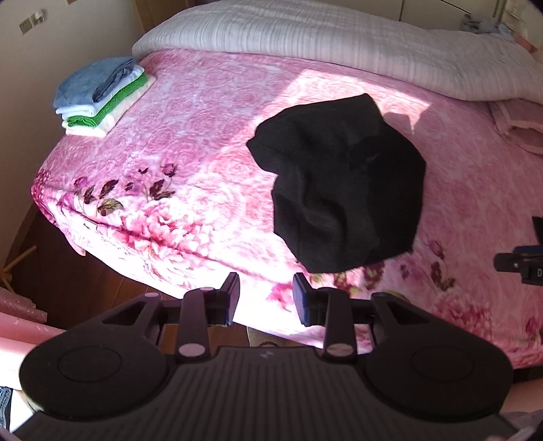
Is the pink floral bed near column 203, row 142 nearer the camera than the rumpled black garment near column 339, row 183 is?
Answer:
No
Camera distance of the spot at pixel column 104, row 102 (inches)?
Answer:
About 23.0 in
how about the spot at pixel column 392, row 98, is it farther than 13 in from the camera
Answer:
Yes
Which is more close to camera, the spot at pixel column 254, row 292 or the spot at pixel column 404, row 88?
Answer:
The spot at pixel column 254, row 292
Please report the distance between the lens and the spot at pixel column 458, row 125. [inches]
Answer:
About 24.4 in
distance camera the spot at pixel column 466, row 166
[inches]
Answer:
About 21.3 in
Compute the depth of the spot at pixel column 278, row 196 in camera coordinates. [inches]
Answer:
About 18.4 in
